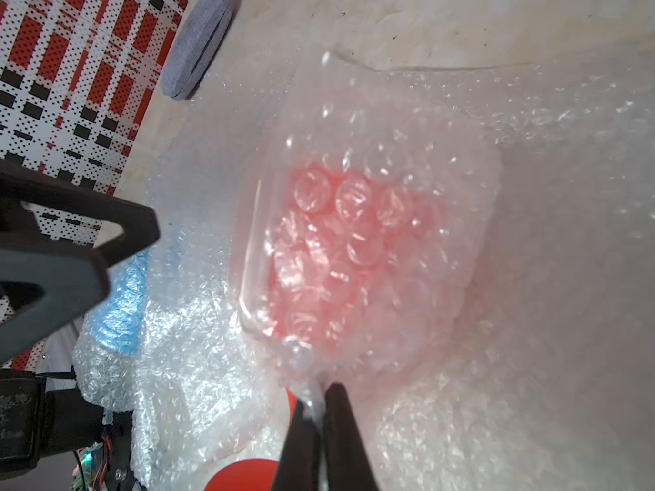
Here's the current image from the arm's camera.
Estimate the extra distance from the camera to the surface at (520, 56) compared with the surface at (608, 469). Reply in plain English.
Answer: The front-to-back separation from the surface at (608, 469) back to the surface at (520, 56) is 6.5 centimetres.
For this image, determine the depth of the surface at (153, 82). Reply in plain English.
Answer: Looking through the camera, the surface at (153, 82) is about 60.2 centimetres away.
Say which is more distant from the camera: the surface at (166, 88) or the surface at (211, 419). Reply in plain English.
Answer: Checking the surface at (166, 88) against the surface at (211, 419), the farther from the camera turns out to be the surface at (166, 88).
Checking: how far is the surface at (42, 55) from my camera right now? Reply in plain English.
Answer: The depth at the surface at (42, 55) is 47.8 centimetres.
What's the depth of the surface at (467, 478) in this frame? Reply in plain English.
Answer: The surface at (467, 478) appears at a camera distance of 16.6 centimetres.
